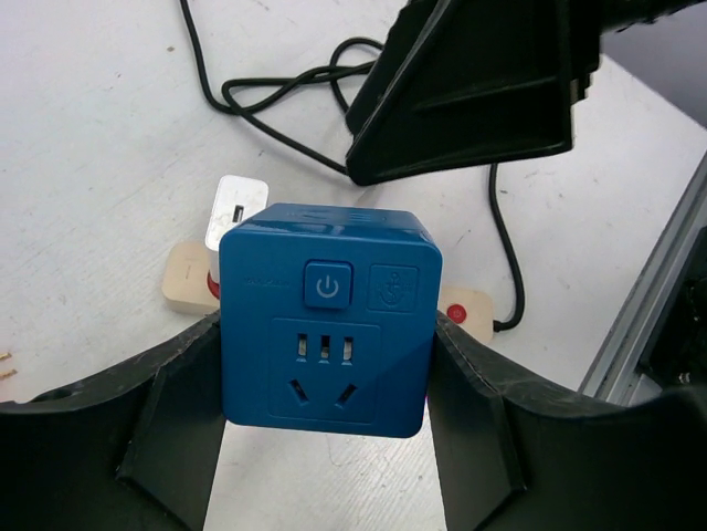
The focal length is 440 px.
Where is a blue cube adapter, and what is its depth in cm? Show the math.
Location: (326, 321)
Edge pixels: (220, 310), (433, 327)
Apparent size = √((433 - 220)² + (327 - 310)²) = 214 px
True size ≈ 5.7 cm
Depth = focal length × true size / apparent size = 440 × 5.7 / 214 = 11.7 cm
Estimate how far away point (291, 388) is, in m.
0.122
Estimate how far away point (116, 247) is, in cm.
33.3
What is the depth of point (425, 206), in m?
0.401
